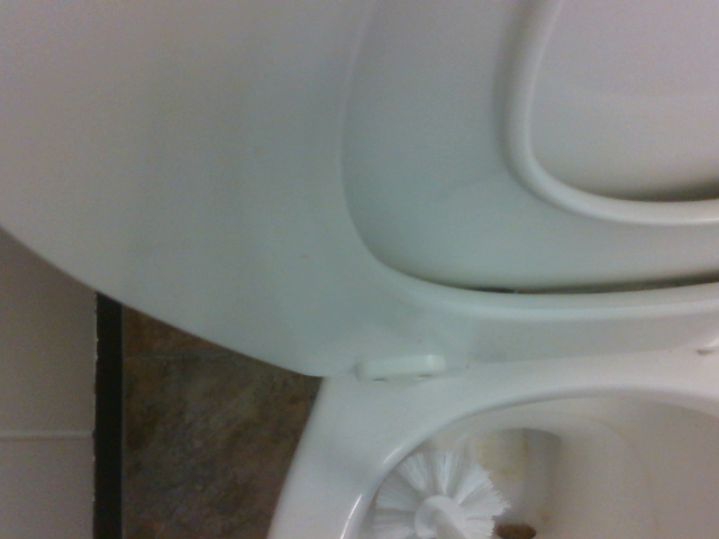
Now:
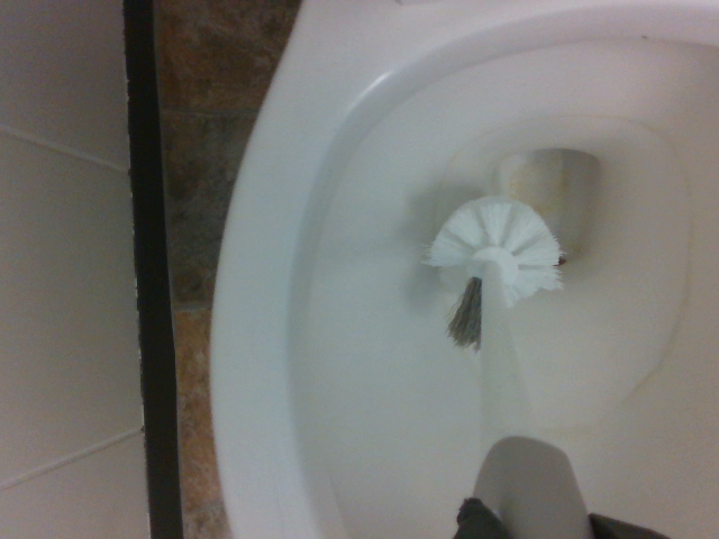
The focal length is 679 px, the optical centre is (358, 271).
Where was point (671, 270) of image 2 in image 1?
[634, 504]
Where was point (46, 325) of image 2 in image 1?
out of view
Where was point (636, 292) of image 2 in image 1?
[602, 521]
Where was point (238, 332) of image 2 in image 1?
out of view
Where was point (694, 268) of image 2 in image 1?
[658, 509]
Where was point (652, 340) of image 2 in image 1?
out of view
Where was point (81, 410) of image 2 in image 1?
out of view
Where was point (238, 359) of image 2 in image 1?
out of view
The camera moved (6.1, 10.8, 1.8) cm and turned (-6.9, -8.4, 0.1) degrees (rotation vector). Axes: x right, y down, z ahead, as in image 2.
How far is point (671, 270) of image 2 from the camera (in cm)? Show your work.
Same point in image 1: (634, 504)
Lens distortion: small
Corrected for the turn = (634, 504) rotated by (6.9, 8.4, -0.1) degrees = (746, 429)
Shift in y = 429 - 270 = 159 px
Pixels from centre = 429 - 271 = 158 px
Depth = (focal length * move down - pixels from centre * move ahead) / shift = (679 * 10.8 - 158 * 1.8) / 159 = (7333.2 - 284.4) / 159 = 7048.8 / 159 = 44.3 cm
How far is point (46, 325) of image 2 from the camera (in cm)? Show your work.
Same point in image 1: out of view, so can't triangulate
Depth by eye ≈ 46.0 cm
